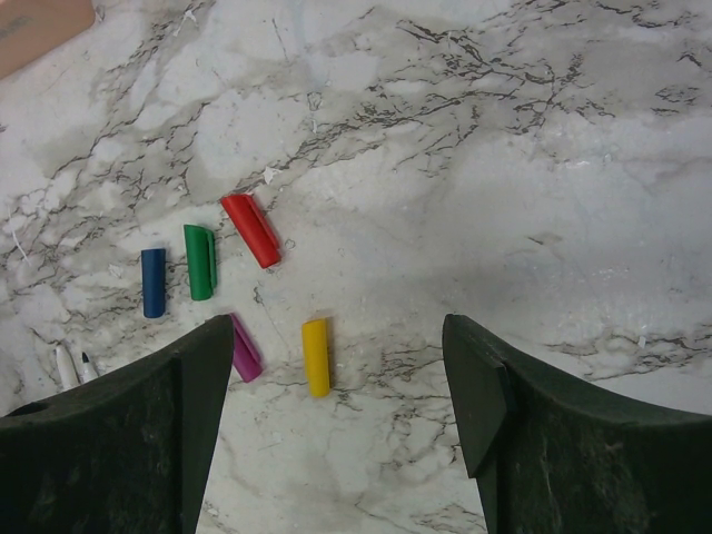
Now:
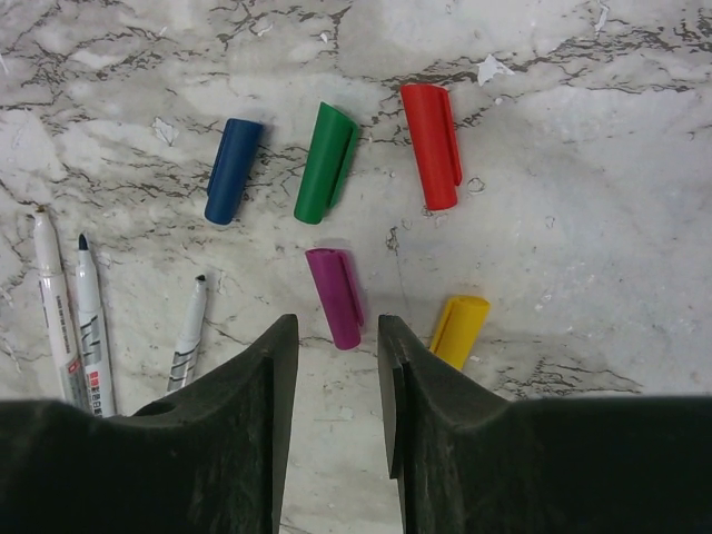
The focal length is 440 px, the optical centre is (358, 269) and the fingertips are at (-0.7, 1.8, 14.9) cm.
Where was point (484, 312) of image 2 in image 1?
[324, 326]
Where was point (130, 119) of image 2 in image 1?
[96, 269]
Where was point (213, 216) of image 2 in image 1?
[149, 314]
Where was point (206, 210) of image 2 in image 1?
[144, 311]
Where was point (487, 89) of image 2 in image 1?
[273, 185]
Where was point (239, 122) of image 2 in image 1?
[148, 251]
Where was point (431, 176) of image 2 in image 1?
[255, 247]
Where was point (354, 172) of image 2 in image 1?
[221, 260]
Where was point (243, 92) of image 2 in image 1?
[149, 233]
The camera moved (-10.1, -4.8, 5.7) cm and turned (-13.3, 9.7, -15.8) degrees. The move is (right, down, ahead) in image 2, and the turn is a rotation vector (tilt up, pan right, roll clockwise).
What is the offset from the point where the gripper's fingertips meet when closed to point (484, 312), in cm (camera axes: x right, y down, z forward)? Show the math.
Same point in image 1: (324, 326)
Lens distortion: small
With the camera's turn undone = (324, 326) rotated by (13.3, -9.7, 15.8) degrees = (247, 202)
Parallax in x = 247 - 484 = -237 px
Pixels from centre = 247 - 358 = -111 px
Depth = (focal length · move right - pixels from centre · move ahead) / parallax = (440 · (-10.1) - (-111) · 5.7) / (-237) = (-4444 - (-632.7)) / (-237) = -3811.3 / (-237) = 16.1 cm
Right of the camera = (x - centre x) · depth / focal length = (484 - 358) · 16.1 / 440 = 4.6 cm
Down from the camera = (y - centre y) · depth / focal length = (312 - 269) · 16.1 / 440 = 1.6 cm
From the fingertips = (right, down, depth) - fingertips = (4.6, 1.6, 16.1) - (-0.7, 1.8, 14.9) = (5.3, -0.2, 1.2) cm
Would closing now pinch that exact spot? no
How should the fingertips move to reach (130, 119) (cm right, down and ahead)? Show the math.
Same point in image 1: (96, 269)
Lens distortion: small
With the camera's turn undone = (96, 269) rotated by (13.3, -9.7, 15.8) degrees = (-7, 61)
Parallax in x = -7 - 130 = -137 px
Pixels from centre = -7 - 358 = -365 px
Depth = (focal length · move right - pixels from centre · move ahead) / parallax = (440 · (-10.1) - (-365) · 5.7) / (-137) = (-4444 - (-2080.5)) / (-137) = -2363.5 / (-137) = 17.3 cm
Right of the camera = (x - centre x) · depth / focal length = (130 - 358) · 17.3 / 440 = -9.0 cm
Down from the camera = (y - centre y) · depth / focal length = (119 - 269) · 17.3 / 440 = -5.9 cm
From the fingertips = (right, down, depth) - fingertips = (-9.0, -5.9, 17.3) - (-0.7, 1.8, 14.9) = (-8.3, -7.7, 2.4) cm
Would closing now pinch that exact spot? no
